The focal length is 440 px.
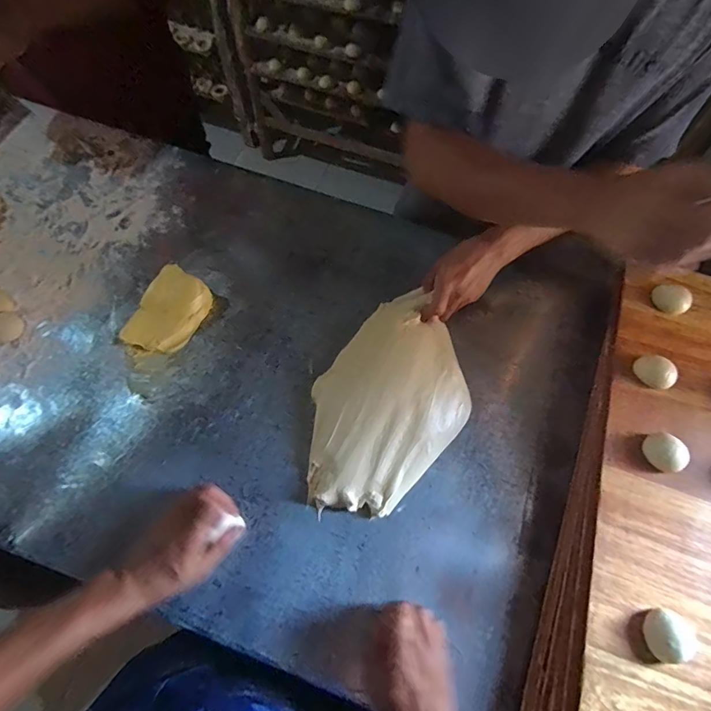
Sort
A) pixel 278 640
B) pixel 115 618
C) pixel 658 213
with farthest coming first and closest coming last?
pixel 278 640, pixel 115 618, pixel 658 213

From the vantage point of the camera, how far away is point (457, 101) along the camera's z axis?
0.527m

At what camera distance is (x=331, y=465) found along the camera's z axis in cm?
54.3

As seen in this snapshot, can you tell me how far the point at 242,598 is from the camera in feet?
1.666

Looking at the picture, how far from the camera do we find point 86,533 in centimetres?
53.5

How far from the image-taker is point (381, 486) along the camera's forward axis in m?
0.537

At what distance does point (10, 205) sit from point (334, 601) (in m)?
0.776

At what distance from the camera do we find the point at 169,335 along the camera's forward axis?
612 mm

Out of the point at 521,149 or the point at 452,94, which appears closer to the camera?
the point at 452,94

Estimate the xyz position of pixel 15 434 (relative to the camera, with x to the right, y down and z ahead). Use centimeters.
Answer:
(-44.3, 10.3, 58.1)

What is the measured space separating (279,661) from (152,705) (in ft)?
0.413

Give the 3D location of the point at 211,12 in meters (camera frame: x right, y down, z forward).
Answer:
(-0.497, -1.187, 1.510)

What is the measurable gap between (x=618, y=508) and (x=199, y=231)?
685mm

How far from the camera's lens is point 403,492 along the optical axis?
54.7 centimetres

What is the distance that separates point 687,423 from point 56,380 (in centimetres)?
80.8

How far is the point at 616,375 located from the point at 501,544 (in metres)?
0.255

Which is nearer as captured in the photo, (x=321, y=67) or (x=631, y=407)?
(x=631, y=407)

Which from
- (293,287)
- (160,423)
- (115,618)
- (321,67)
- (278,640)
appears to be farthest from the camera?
(321,67)

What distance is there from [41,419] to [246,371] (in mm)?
273

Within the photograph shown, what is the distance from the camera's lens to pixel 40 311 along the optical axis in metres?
0.638

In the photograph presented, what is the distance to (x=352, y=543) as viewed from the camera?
0.530 metres

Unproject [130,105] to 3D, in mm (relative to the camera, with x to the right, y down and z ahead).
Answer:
(-501, -555, 976)

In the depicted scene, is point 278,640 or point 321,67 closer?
point 278,640
